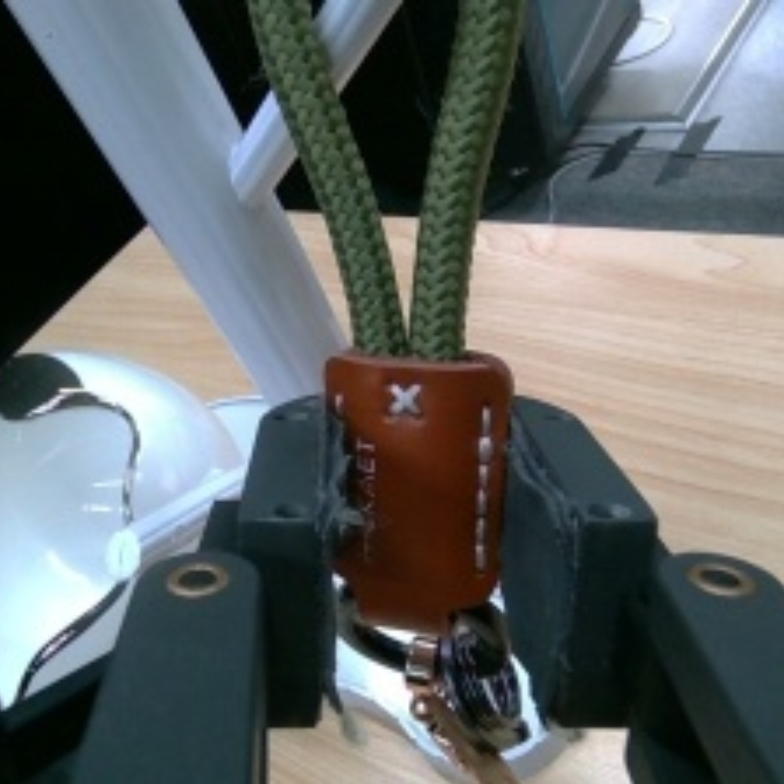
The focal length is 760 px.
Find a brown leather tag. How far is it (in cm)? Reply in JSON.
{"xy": [421, 411], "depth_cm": 9.2}
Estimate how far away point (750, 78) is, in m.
1.514
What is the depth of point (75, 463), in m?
0.299
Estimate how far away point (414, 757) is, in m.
0.239
